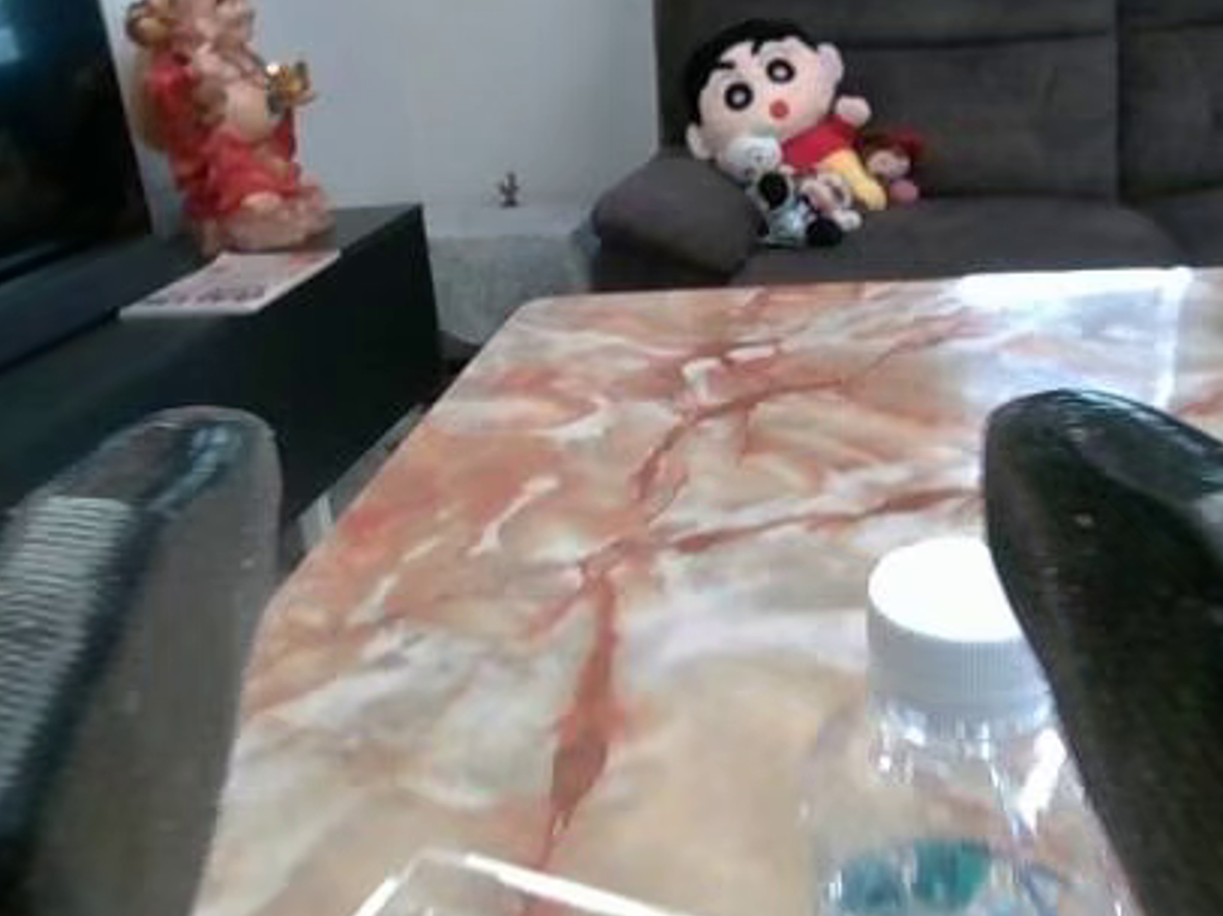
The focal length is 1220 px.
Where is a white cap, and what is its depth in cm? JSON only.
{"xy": [954, 656], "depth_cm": 18.6}
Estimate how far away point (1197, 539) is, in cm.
7.1
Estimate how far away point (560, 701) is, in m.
0.413
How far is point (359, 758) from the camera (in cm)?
39.5
